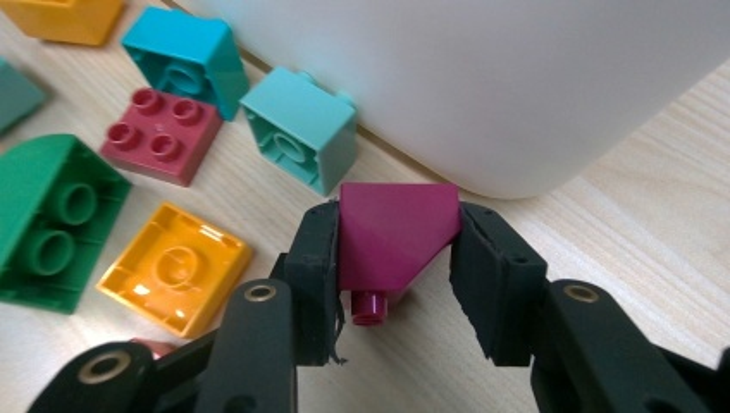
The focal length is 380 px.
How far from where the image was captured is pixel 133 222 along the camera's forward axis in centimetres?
13.1

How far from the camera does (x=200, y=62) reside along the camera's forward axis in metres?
0.12

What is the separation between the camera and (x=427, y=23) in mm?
81

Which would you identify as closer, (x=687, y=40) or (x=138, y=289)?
(x=687, y=40)

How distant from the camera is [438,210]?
0.285 feet

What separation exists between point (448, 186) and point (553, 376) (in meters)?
0.04

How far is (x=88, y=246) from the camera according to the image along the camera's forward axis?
4.81 inches

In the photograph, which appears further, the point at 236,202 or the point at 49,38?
the point at 49,38

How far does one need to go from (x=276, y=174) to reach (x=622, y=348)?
117 mm

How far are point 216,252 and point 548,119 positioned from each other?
0.334 ft

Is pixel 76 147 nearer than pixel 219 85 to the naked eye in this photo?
Yes

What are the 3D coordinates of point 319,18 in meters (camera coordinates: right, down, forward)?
(-0.012, -0.052, 0.102)

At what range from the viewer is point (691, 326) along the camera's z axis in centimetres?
12.3

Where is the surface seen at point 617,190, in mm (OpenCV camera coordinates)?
(97, -6, 143)

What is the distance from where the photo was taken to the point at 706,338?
12.2 cm

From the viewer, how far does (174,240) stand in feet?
0.40

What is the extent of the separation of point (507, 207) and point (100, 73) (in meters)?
0.17

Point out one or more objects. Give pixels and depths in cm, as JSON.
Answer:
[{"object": "white bin", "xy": [481, 78], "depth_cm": 8.5}, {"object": "dark red brick", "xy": [162, 133], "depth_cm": 13.0}, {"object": "tabletop", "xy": [655, 172], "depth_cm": 14.7}, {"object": "turquoise brick", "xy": [302, 129], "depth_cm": 11.2}, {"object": "orange brick", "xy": [176, 265], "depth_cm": 11.7}, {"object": "magenta sloped brick", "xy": [395, 236], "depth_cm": 8.4}]
